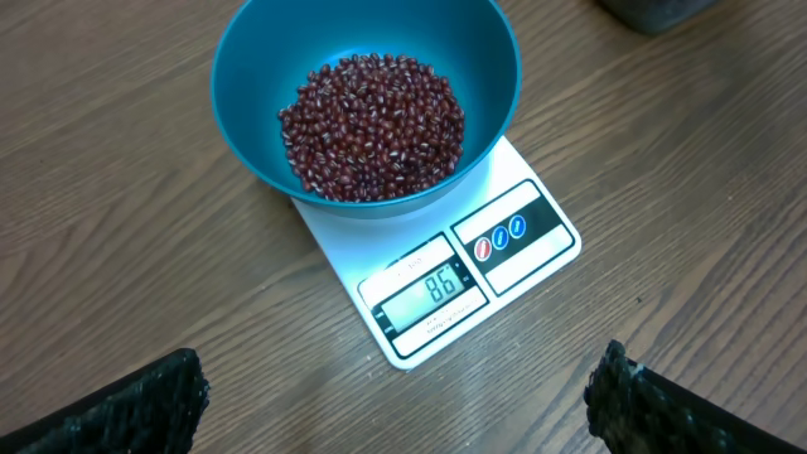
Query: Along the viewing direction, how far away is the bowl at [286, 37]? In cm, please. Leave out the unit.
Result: 26.3
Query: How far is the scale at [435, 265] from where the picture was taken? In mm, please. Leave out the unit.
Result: 267
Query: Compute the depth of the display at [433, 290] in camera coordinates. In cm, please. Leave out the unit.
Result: 26.3
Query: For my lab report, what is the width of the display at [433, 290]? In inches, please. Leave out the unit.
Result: 0.8
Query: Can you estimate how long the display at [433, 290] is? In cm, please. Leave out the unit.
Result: 5.1
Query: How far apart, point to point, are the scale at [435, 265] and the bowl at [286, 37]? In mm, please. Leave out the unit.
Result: 176
